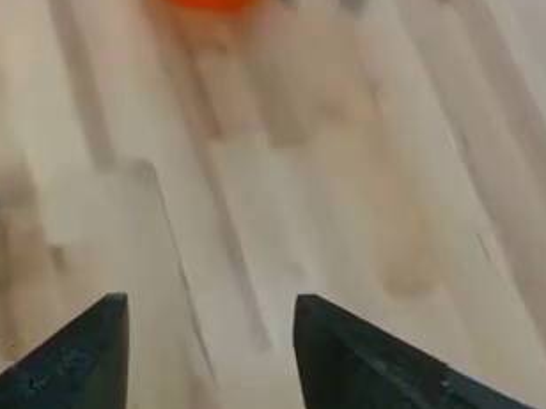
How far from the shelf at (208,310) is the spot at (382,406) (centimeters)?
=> About 33.0 cm
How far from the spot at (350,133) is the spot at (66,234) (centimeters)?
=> About 22.3 cm
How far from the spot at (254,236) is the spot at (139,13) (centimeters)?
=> About 20.2 cm
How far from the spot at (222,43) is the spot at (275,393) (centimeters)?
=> About 26.6 cm
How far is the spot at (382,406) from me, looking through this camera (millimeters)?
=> About 76 mm
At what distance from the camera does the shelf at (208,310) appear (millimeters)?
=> About 396 mm
